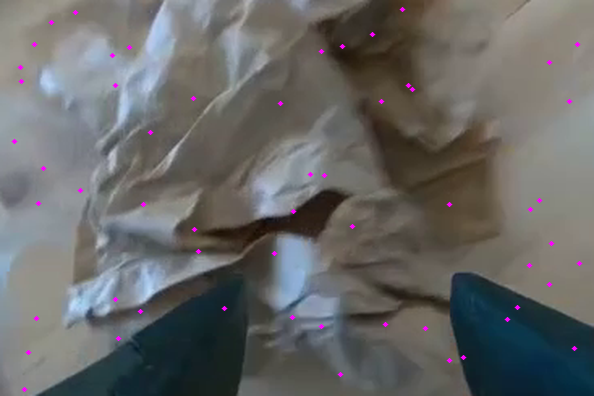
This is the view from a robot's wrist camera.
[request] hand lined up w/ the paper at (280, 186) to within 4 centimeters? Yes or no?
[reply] Yes.
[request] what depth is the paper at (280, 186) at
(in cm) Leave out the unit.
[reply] 13.9
